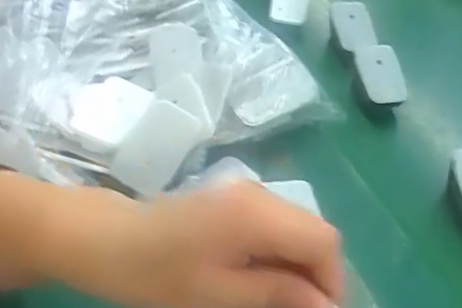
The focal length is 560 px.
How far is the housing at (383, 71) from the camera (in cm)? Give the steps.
Opposite edges: (372, 45), (391, 105)
True span: about 6.3 cm
Span in the image = sqrt((391 - 372)^2 + (105 - 45)^2) = 63 px
Distance = focal length * true span / span in the image = 560 * 6.3 / 63 = 56.0 cm
